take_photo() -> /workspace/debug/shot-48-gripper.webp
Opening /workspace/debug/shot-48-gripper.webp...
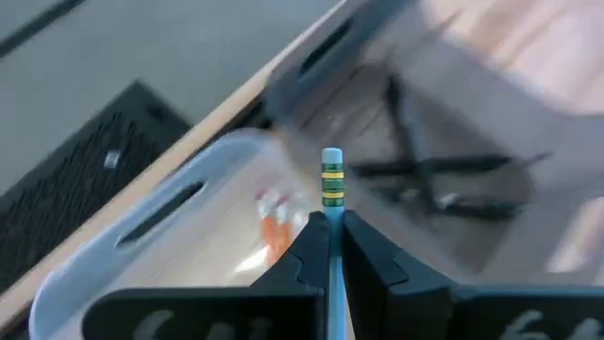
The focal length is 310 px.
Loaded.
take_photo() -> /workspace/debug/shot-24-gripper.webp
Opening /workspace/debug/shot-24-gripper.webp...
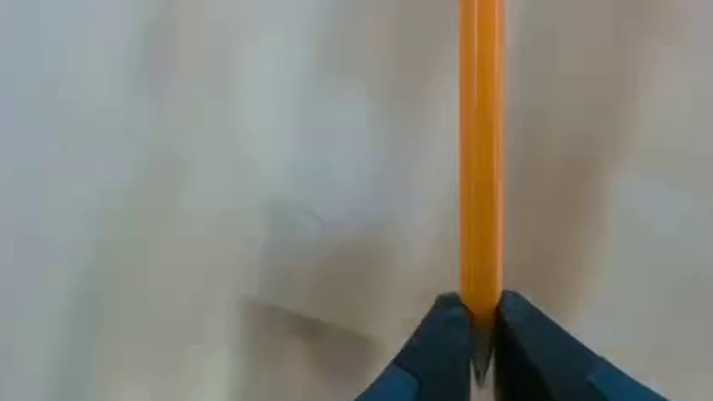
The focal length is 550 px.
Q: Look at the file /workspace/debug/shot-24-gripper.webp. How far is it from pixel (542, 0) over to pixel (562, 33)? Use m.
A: 0.009m.
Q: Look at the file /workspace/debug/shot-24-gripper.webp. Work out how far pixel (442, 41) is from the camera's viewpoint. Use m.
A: 0.135m.
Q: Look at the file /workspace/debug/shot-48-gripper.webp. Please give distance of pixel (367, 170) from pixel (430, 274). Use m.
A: 0.178m.
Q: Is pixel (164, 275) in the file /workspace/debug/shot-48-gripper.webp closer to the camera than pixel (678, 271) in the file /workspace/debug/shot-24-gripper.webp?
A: Nope.
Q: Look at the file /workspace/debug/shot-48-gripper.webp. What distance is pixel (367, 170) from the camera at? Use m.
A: 0.238m.
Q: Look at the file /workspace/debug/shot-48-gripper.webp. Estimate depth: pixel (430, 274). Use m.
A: 0.063m.
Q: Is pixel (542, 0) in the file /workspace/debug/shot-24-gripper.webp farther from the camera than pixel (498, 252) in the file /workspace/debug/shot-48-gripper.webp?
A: Nope.
